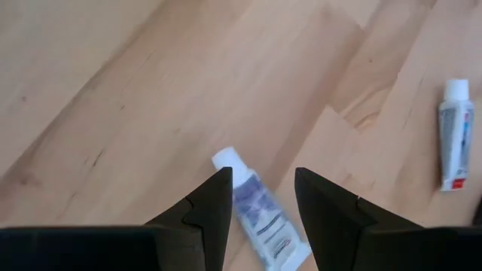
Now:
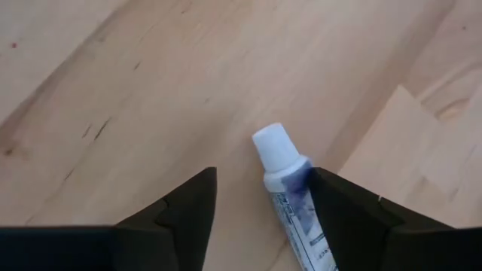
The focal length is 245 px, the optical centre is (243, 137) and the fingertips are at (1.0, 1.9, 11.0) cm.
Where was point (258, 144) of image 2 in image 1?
[216, 163]
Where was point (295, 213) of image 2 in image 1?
[244, 213]
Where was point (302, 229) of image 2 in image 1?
[250, 224]
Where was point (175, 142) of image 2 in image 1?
[156, 163]
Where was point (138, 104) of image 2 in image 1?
[126, 136]
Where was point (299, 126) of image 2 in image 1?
[250, 143]
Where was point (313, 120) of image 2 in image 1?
[261, 138]
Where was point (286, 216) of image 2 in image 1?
[238, 215]
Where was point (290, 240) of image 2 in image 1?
[245, 232]
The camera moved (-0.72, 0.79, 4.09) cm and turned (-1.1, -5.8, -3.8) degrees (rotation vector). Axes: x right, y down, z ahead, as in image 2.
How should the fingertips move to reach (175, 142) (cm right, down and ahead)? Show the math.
Match in image 1: (156, 163)
Lens distortion: small
With the camera's turn undone = (156, 163) rotated by (1.1, 5.8, 3.8) degrees = (182, 153)
Disparity in y = 153 - 142 = 11 px
Pixels from centre = 153 - 137 = 16 px
Depth = (focal length * move down - pixels from centre * move ahead) / disparity = (245 * 0.79 - 16 * 4.09) / 11 = (193.55 - 65.44) / 11 = 128.11 / 11 = 11.6 cm
Right of the camera = (x - centre x) * depth / focal length = (175 - 243) * 11.6 / 245 = -3.2 cm
Down from the camera = (y - centre y) * depth / focal length = (142 - 137) * 11.6 / 245 = 0.2 cm
Offset = (right, down, depth) - fingertips = (-3.2, 0.2, 11.6) - (1.0, 1.9, 11.0) = (-4.2, -1.7, 0.6) cm
Between the fingers? maybe
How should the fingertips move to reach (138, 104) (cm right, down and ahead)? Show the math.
Match in image 1: (126, 136)
Lens distortion: small
With the camera's turn undone = (126, 136) rotated by (1.1, 5.8, 3.8) degrees = (156, 125)
Disparity in y = 125 - 104 = 21 px
Pixels from centre = 125 - 137 = -12 px
Depth = (focal length * move down - pixels from centre * move ahead) / disparity = (245 * 0.79 - (-12) * 4.09) / 21 = (193.55 - (-49.08)) / 21 = 242.63 / 21 = 11.6 cm
Right of the camera = (x - centre x) * depth / focal length = (138 - 243) * 11.6 / 245 = -5.0 cm
Down from the camera = (y - centre y) * depth / focal length = (104 - 137) * 11.6 / 245 = -1.6 cm
Offset = (right, down, depth) - fingertips = (-5.0, -1.6, 11.6) - (1.0, 1.9, 11.0) = (-6.0, -3.5, 0.6) cm
Between the fingers? no
